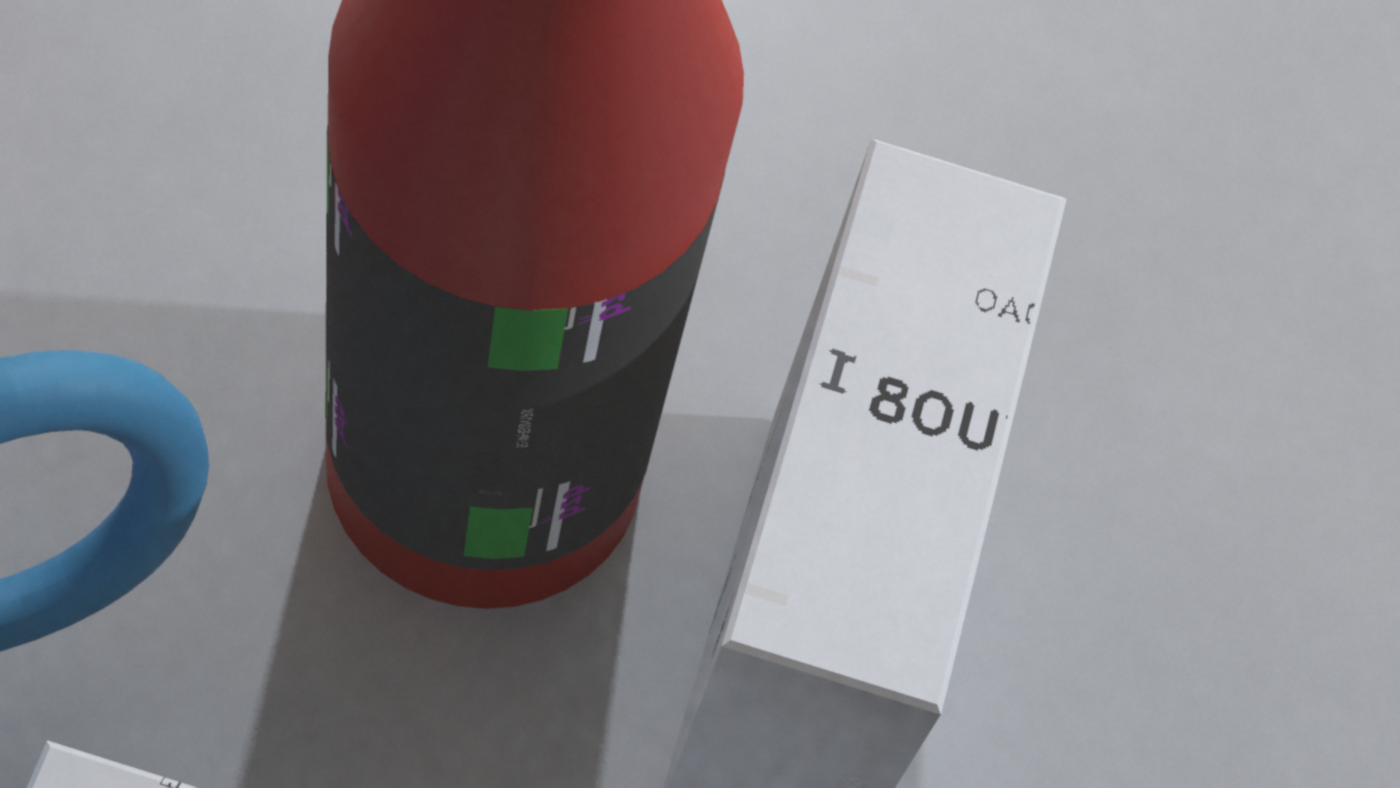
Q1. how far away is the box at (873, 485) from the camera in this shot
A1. Approx. 30.9 cm.

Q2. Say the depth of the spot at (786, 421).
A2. Approx. 31.9 cm.

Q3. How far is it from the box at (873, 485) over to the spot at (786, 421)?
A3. Approx. 1.6 cm.

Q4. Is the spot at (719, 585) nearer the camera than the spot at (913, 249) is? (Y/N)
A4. N.

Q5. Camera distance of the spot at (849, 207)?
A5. Approx. 33.6 cm.

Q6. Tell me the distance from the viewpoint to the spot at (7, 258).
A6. Approx. 40.2 cm.

